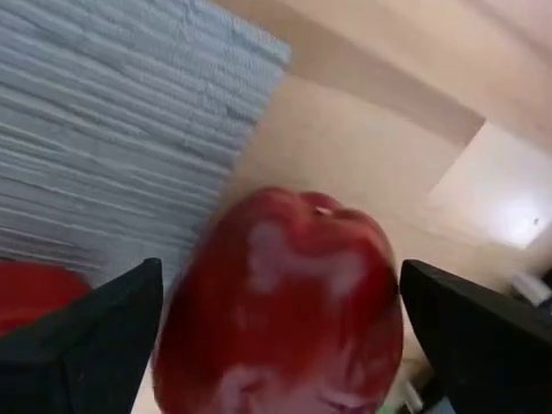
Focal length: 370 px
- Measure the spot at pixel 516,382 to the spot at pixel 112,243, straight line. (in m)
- 0.12m
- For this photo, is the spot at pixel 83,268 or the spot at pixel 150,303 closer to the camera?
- The spot at pixel 150,303
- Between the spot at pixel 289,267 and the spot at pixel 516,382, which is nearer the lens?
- The spot at pixel 516,382
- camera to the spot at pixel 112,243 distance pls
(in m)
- 0.13m
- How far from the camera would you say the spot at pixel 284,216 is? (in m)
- 0.10m
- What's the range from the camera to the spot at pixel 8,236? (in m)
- 0.12m
